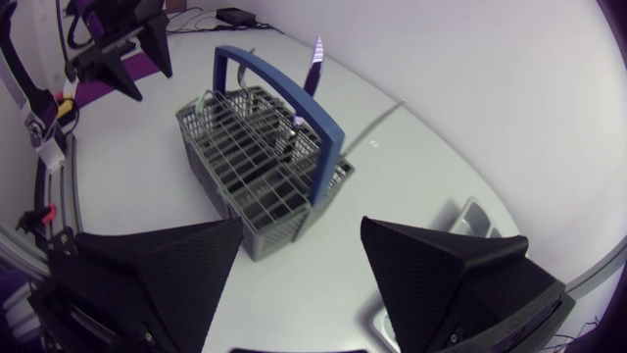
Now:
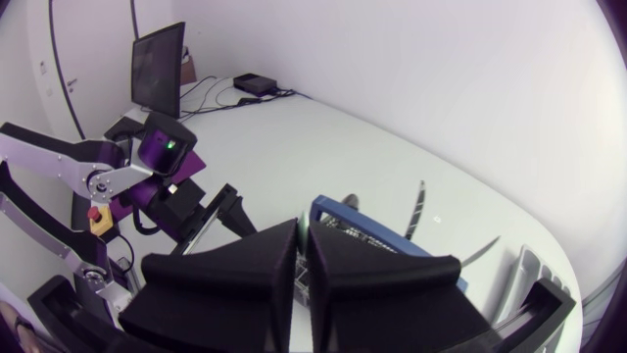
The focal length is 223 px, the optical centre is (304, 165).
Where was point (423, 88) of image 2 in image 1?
[388, 32]
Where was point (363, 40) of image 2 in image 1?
out of view
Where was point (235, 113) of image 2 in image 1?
[210, 35]
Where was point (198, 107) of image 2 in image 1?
[178, 28]
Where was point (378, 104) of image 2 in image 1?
[343, 43]
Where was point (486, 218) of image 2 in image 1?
[433, 165]
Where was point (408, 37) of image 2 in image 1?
out of view
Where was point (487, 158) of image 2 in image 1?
[445, 112]
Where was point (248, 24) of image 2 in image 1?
out of view
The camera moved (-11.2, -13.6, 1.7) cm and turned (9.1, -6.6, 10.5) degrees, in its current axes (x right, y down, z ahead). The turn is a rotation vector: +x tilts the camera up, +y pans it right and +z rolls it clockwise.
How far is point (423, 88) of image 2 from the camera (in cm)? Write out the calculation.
Match in image 1: (388, 32)
Lens distortion: too large to triangulate
Depth by eye ≈ 60.7 cm
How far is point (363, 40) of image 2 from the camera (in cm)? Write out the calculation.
Match in image 1: out of view, so can't triangulate
Depth by eye ≈ 66.7 cm
